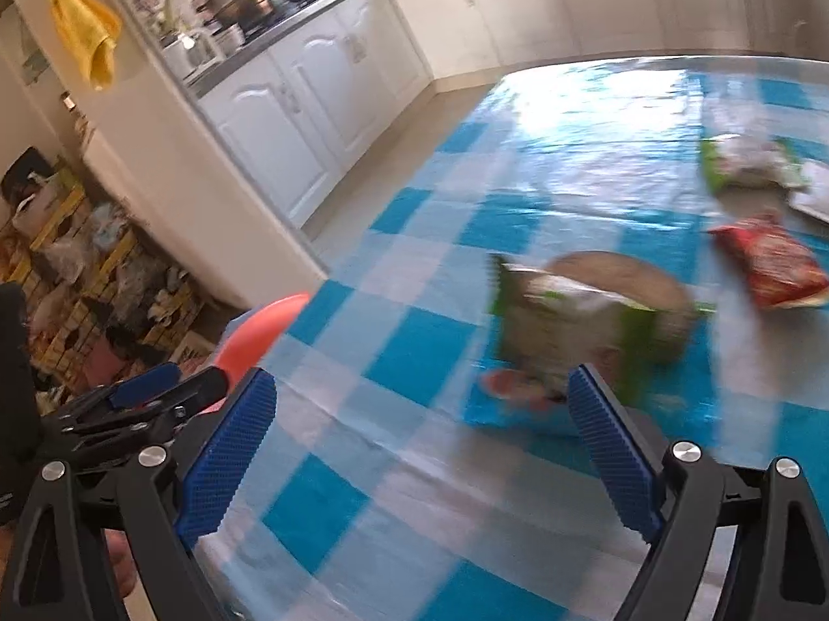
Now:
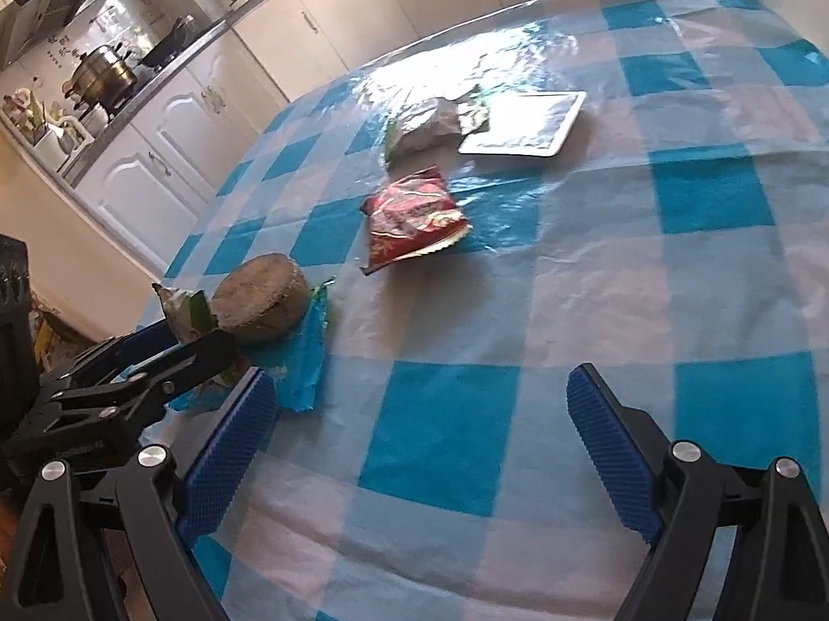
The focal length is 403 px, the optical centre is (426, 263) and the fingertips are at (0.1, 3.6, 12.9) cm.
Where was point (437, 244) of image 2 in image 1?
[816, 299]
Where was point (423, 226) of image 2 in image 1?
[804, 278]
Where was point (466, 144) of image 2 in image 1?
[794, 200]
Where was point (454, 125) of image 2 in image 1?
[779, 175]
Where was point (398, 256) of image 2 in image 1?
[785, 300]
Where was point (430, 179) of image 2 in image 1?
[778, 226]
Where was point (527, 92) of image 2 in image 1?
[828, 165]
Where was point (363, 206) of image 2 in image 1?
[715, 231]
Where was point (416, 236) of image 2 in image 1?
[802, 286]
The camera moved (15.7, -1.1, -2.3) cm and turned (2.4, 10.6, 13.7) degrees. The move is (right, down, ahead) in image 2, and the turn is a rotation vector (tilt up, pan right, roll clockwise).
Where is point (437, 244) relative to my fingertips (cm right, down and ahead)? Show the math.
In image 1: (816, 299)
Lens distortion: too large to triangulate
Depth ~ 17.9 cm
Right of the camera = (x - centre x) * depth / focal length = (437 - 426) * 17.9 / 403 = 0.5 cm
Down from the camera = (y - centre y) * depth / focal length = (244 - 263) * 17.9 / 403 = -0.8 cm
Offset = (right, down, depth) - fingertips = (0.5, -0.8, 17.9) - (0.1, 3.6, 12.9) = (0.4, -4.4, 5.0) cm
If I closed now, would that point be between the fingertips? no
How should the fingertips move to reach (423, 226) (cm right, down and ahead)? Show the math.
In image 1: (804, 278)
Lens distortion: too large to triangulate
Depth ~ 18.7 cm
Right of the camera = (x - centre x) * depth / focal length = (423 - 426) * 18.7 / 403 = -0.1 cm
Down from the camera = (y - centre y) * depth / focal length = (226 - 263) * 18.7 / 403 = -1.7 cm
Offset = (right, down, depth) - fingertips = (-0.1, -1.7, 18.7) - (0.1, 3.6, 12.9) = (-0.2, -5.3, 5.8) cm
If I closed now, would that point be between the fingertips? no
